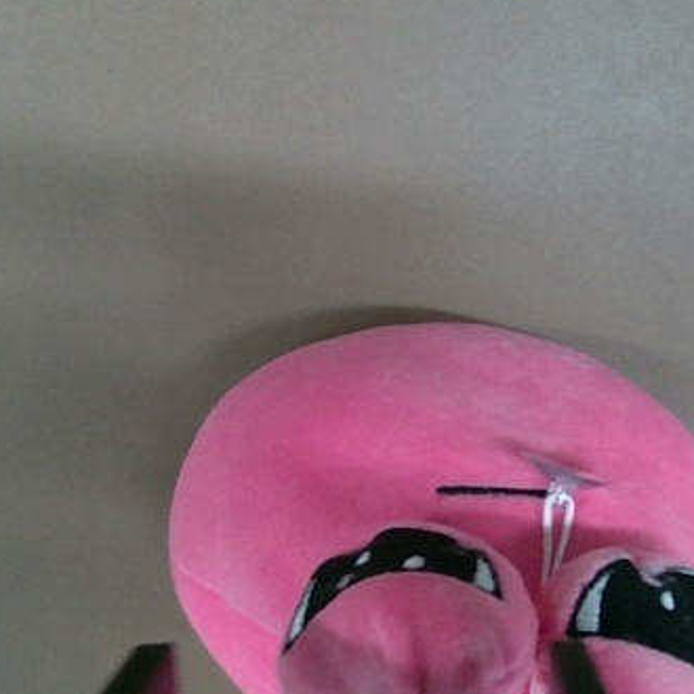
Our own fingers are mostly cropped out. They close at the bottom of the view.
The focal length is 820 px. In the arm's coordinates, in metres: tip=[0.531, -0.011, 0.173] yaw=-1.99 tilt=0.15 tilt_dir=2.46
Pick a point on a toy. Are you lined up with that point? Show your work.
Toy: at (421, 503)
Where the gripper would land: (361, 671)
Gap right in the image ≈ 0.011 m
Gap up in the image ≈ 0.017 m
Image right, in the arm's axes = (cos(yaw), sin(yaw)) = (cos(-1.99), sin(-1.99)) = (-0.407, -0.913)
Image up, in the arm's axes = (-sin(yaw), cos(yaw)) = (0.913, -0.407)
Move = gap right × image right + gap up × image up = 0.011 × (-0.407, -0.913) + 0.017 × (0.913, -0.407) = (0.011, -0.017) m
New position = tip + move = (0.531, -0.011) + (0.011, -0.017) = (0.542, -0.028) m
Distance to move = √(0.011² + (-0.017)²) = 0.02025 m
Lined up (within 0.02 m)? 0.02025 ≥ 0.02, so no
